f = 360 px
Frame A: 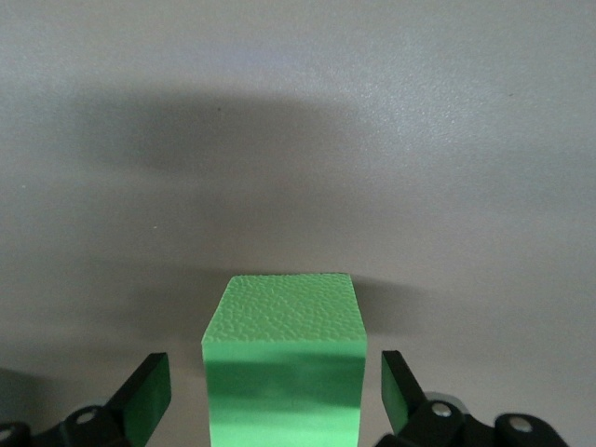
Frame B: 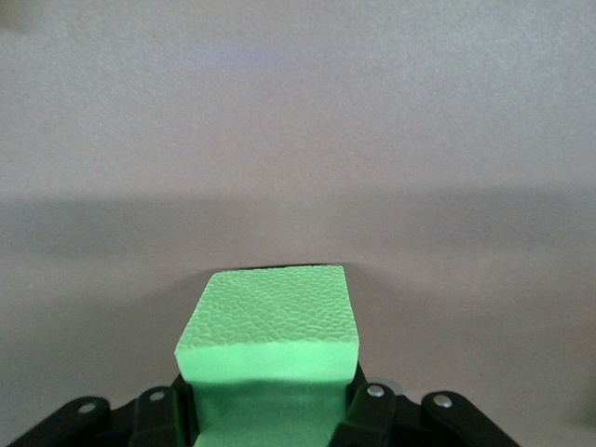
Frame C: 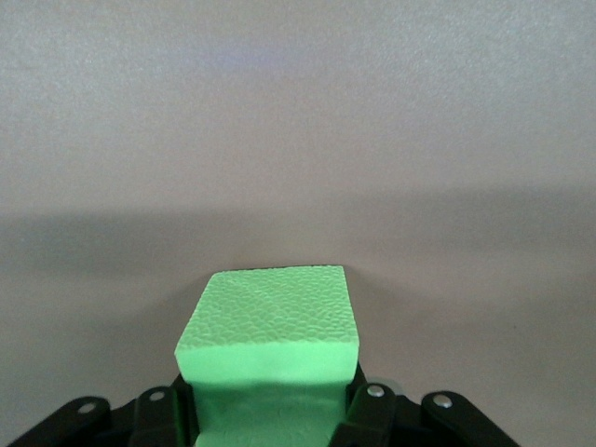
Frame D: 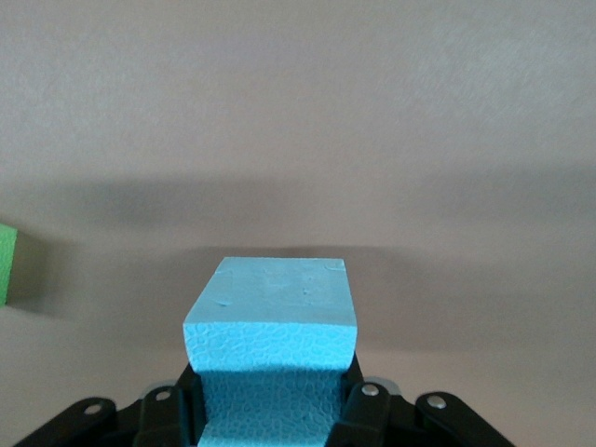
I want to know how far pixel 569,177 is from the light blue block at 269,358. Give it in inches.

8.1

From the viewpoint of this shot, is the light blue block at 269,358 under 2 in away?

no

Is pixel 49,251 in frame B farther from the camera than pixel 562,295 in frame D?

no

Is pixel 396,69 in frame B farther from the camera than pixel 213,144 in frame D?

no

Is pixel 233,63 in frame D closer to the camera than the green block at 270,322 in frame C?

no

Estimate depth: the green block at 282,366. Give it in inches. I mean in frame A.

5.1

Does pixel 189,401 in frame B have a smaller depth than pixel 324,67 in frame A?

yes

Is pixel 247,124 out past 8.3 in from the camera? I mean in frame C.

no

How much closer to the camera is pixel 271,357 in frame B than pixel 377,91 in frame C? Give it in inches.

1.8

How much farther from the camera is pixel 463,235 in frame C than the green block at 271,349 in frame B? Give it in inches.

2.4

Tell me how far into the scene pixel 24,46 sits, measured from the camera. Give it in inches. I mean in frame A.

6.2

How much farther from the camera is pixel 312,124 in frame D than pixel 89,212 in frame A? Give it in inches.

1.4

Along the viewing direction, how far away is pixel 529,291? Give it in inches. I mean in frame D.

9.1

